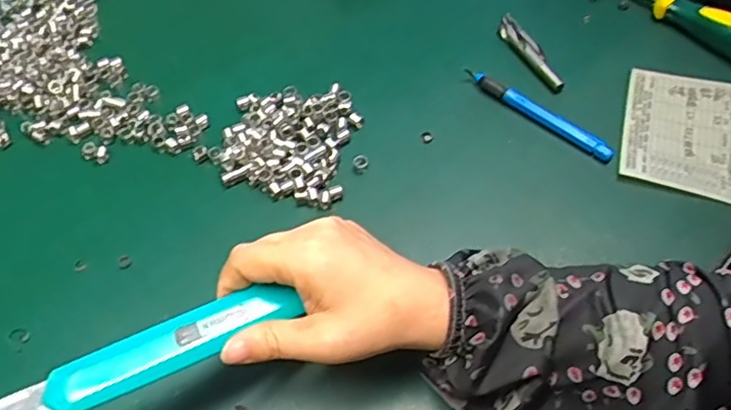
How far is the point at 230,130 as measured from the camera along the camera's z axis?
0.456 meters

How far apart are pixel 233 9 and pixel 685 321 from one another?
45.0 centimetres

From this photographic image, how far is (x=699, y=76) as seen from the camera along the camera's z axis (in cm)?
49.3

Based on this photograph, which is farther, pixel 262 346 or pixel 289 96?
pixel 289 96

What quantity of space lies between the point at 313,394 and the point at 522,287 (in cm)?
13.9

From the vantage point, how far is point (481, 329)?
0.301 meters

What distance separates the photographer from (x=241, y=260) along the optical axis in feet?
1.008

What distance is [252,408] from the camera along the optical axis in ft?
1.162

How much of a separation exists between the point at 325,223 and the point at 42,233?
0.774 ft

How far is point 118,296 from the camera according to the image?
399 mm

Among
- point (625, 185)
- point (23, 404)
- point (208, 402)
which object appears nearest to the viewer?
point (23, 404)

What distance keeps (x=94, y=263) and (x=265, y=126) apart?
15.1 cm

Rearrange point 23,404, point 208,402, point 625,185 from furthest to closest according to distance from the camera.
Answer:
point 625,185
point 208,402
point 23,404

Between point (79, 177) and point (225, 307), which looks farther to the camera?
point (79, 177)

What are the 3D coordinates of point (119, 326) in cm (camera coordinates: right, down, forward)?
(-15.5, 7.7, 38.7)

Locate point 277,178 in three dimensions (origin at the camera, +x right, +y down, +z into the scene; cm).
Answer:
(-6.2, -1.9, 43.1)

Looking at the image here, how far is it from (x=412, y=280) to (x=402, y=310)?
1.8 cm

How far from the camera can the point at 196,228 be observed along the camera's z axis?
420mm

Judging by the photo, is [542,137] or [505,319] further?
[542,137]

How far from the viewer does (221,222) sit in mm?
423

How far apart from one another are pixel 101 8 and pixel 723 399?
0.561 metres

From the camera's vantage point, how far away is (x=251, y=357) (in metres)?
0.302

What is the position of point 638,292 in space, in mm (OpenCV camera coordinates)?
(141, 45, 317)
